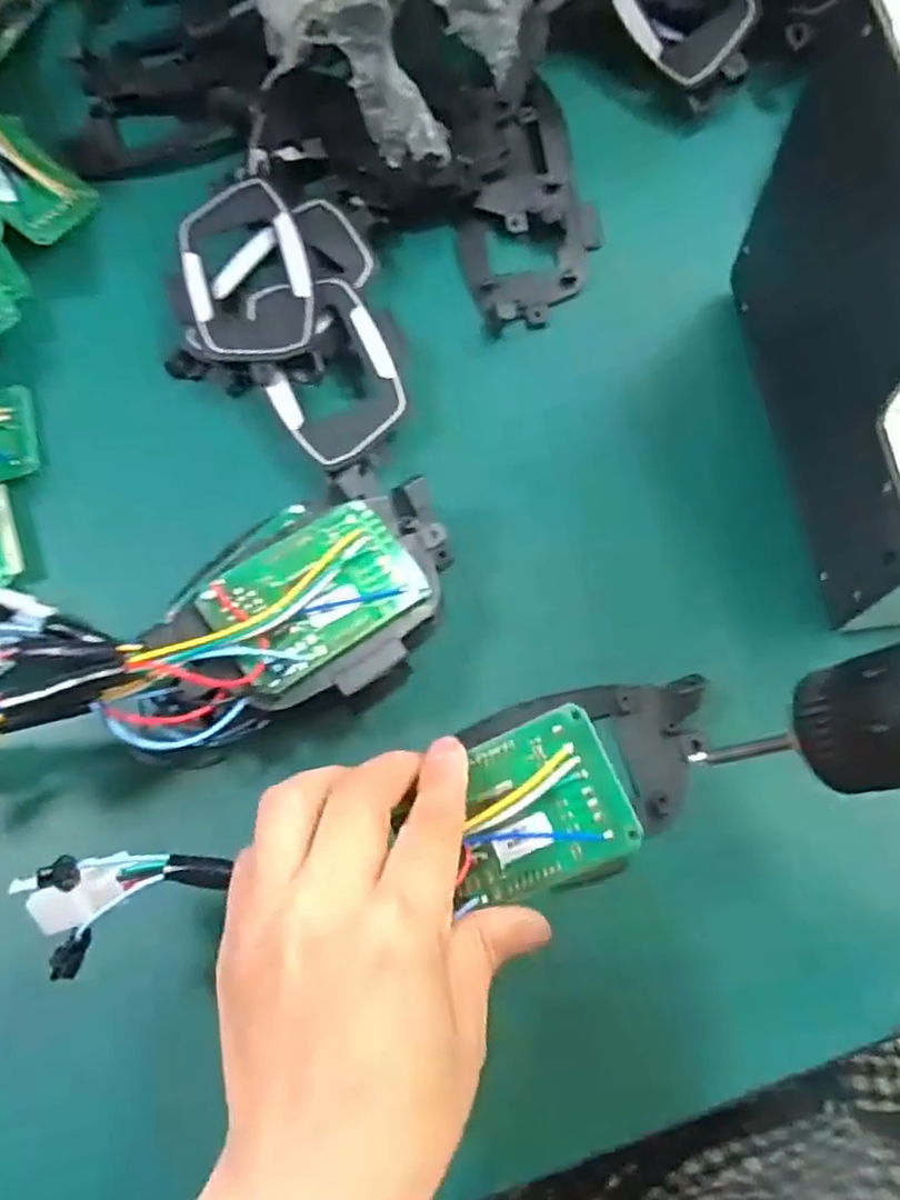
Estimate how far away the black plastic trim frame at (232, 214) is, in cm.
37.7
